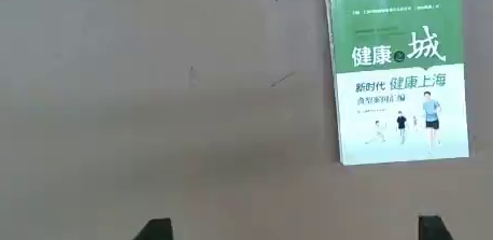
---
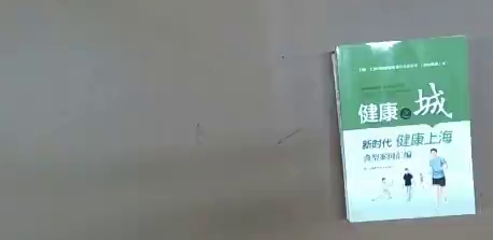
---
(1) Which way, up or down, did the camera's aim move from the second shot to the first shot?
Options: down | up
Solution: down
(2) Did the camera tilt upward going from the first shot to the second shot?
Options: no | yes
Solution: yes
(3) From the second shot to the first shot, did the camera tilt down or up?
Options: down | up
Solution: down
